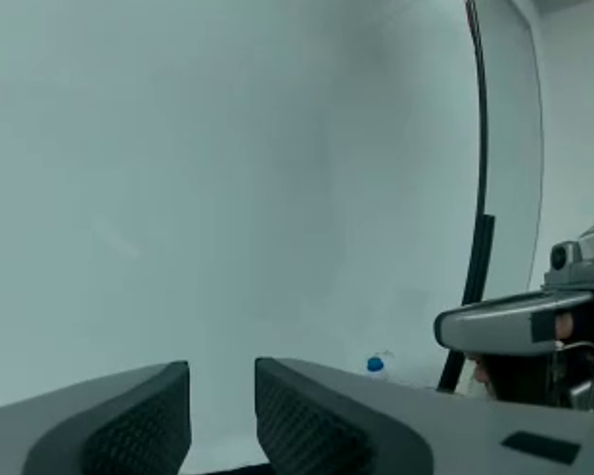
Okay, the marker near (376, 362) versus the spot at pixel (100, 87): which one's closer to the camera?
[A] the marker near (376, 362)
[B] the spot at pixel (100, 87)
B
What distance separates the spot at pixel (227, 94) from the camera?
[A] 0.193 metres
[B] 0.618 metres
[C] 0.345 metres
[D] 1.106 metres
A
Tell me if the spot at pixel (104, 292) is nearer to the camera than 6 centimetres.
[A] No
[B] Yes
A
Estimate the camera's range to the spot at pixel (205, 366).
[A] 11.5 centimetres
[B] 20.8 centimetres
B
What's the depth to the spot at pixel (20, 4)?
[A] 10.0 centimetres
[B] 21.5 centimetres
A
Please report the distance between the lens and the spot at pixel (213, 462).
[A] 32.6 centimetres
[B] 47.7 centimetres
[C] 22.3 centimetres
C
